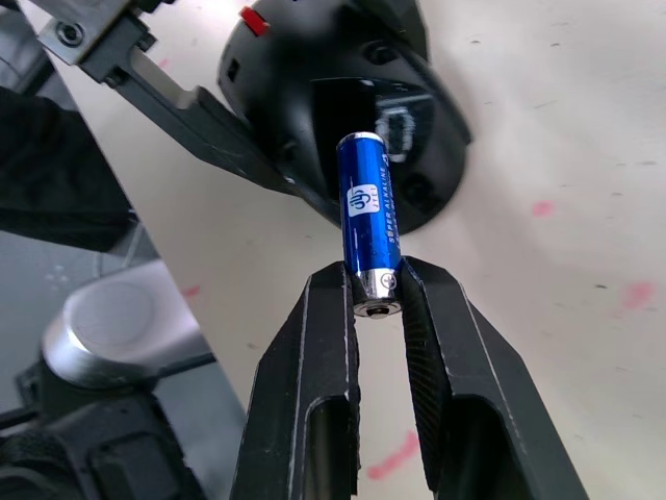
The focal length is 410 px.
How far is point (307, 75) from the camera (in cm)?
12.8
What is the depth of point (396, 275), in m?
0.09
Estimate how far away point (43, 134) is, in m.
0.79
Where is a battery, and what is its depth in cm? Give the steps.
Location: (369, 219)
Edge pixels: (361, 133), (378, 315)
Size in pixels = √((378 - 361)² + (315 - 133)²) = 183 px
True size ≈ 4.8 cm
Depth = focal length × true size / size in pixels = 410 × 4.8 / 183 = 10.8 cm
